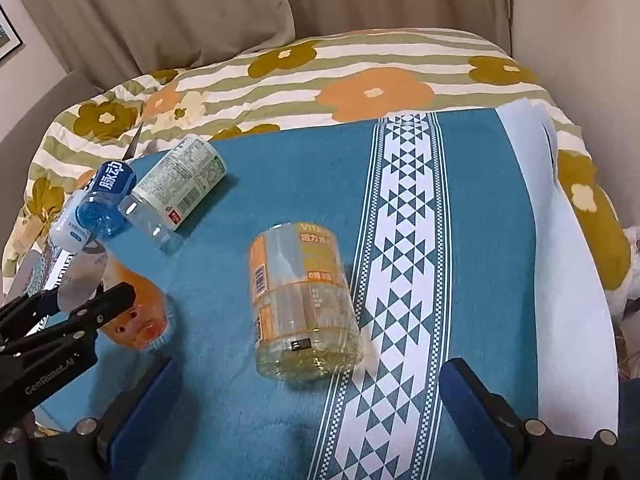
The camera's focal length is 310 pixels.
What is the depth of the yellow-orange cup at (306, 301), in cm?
16.9
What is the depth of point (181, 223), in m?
0.30
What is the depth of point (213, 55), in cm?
118.8
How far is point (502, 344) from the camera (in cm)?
16.2
